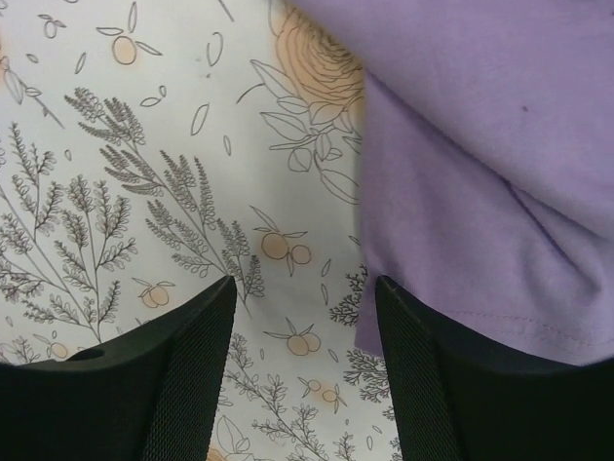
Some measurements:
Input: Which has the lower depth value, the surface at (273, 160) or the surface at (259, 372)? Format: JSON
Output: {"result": "surface at (273, 160)"}
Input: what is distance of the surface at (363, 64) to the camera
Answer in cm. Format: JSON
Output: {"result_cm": 12.5}
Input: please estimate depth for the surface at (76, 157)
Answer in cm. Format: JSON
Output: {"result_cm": 15.3}
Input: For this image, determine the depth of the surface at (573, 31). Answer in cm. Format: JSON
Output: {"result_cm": 11.4}
